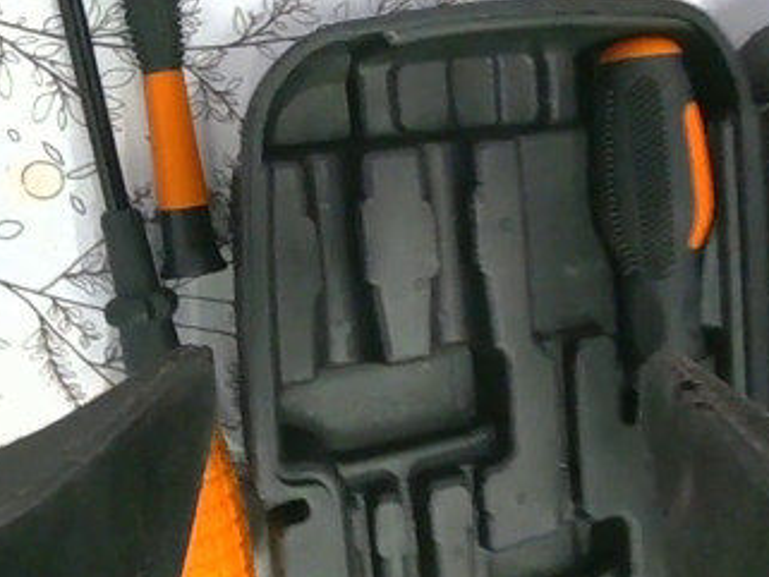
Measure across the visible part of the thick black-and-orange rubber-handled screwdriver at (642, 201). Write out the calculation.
Actual size ≈ 3.2 cm
Edges: (594, 207), (713, 194)
Size in the image = √((713 - 594)² + (207 - 194)²) = 120 px
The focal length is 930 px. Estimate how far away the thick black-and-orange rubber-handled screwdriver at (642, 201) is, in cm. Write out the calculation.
Distance = focal length · actual size / size in the image = 930 · 3.2 / 120 = 24.8 cm
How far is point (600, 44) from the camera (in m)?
0.254
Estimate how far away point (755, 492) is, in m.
0.097
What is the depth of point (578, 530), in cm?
26.9
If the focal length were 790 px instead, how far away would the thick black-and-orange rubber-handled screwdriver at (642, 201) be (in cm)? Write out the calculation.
Distance = focal length · actual size / size in the image = 790 · 3.2 / 120 = 21.1 cm
